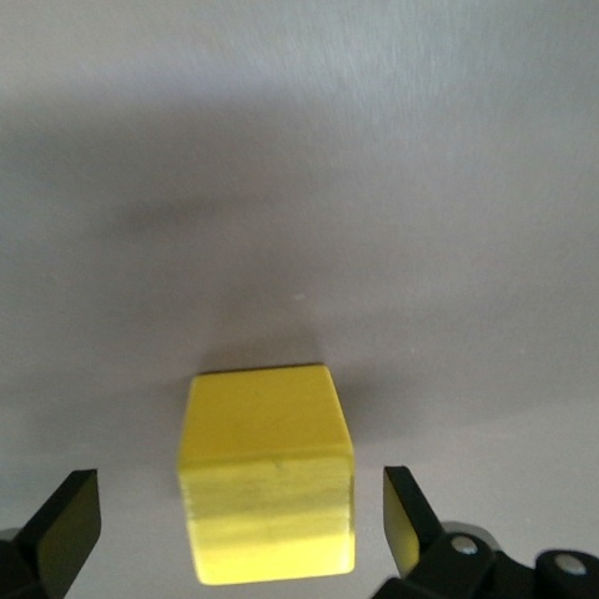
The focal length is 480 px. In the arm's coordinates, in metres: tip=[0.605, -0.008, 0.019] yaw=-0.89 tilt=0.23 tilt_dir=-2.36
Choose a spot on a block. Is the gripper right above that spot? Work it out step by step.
Block: pixel (266, 452)
Spot straight below the gripper: (242, 477)
Gap right in the image ≈ 0.008 m
Gap up in the image ≈ 0.027 m
Image right, in the arm's axes = (cos(yaw), sin(yaw)) = (cos(-0.89), sin(-0.89)) = (0.629, -0.777)
Image up, in the arm's axes = (-sin(yaw), cos(yaw)) = (0.777, 0.629)
Move = gap right * image right + gap up * image up = 0.008 * (0.629, -0.777) + 0.027 * (0.777, 0.629) = (0.026, 0.011) m
Goal = tip + move = (0.605, -0.008) + (0.026, 0.011) = (0.631, 0.003) m
Length of the move = sqrt(0.026^2 + 0.011^2) = 0.028 m
Lined up (within 0.02 m)? 0.028 >= 0.02, so no
